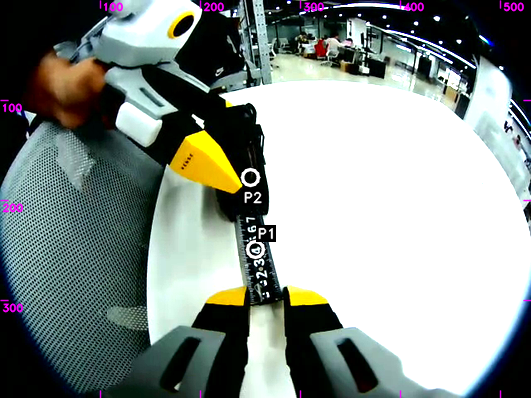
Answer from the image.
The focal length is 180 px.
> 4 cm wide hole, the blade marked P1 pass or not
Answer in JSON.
{"value": true}
